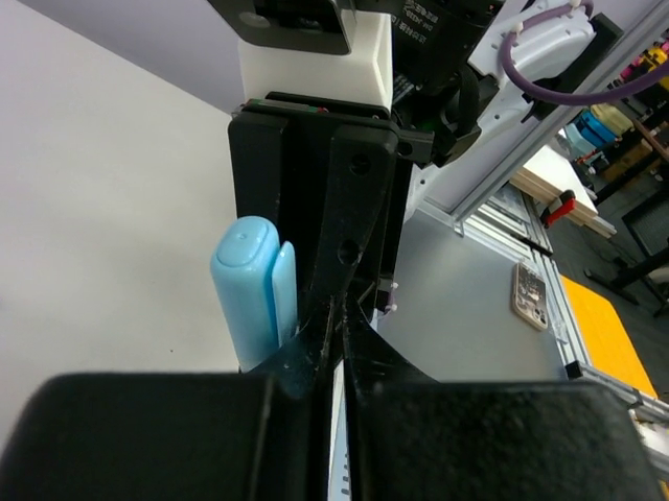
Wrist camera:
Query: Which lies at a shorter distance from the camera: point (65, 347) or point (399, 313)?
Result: point (65, 347)
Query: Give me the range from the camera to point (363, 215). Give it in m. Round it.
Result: 0.15 meters
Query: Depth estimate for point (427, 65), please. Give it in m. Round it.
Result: 0.20 meters
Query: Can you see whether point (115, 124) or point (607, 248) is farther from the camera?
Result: point (607, 248)
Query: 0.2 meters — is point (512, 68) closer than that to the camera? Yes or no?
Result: no
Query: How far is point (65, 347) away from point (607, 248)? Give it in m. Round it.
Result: 4.35 meters
